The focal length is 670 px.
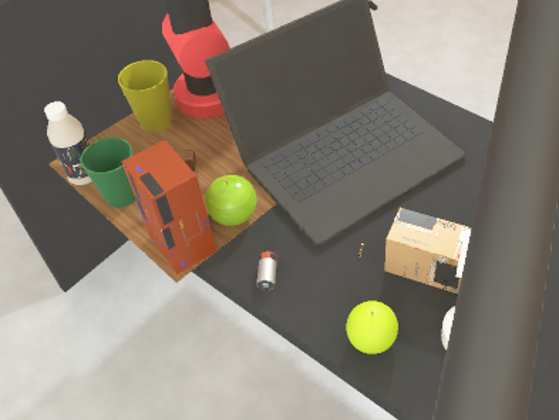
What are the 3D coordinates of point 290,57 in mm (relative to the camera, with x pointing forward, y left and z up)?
(1105, -18, 252)

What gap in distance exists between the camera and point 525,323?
323 mm

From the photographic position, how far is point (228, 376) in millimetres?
1647

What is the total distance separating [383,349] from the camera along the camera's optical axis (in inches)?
34.60

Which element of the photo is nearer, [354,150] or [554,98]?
[554,98]

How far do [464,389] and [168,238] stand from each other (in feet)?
2.26

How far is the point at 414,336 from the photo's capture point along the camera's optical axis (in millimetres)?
918

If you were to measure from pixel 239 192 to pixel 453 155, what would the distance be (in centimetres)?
36.5

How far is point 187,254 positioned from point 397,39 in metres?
1.68

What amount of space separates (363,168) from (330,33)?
0.781 ft

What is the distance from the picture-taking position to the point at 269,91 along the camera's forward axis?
1.11 m

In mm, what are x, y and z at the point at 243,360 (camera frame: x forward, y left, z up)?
(1669, 84, -364)

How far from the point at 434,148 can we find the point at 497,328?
2.719 feet

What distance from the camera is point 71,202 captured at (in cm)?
170.6

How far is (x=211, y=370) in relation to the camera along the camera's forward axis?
1.66m

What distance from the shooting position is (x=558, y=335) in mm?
896

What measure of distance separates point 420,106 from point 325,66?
201mm

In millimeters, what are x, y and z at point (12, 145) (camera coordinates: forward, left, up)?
(1492, 566, 138)

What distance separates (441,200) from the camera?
41.92 inches
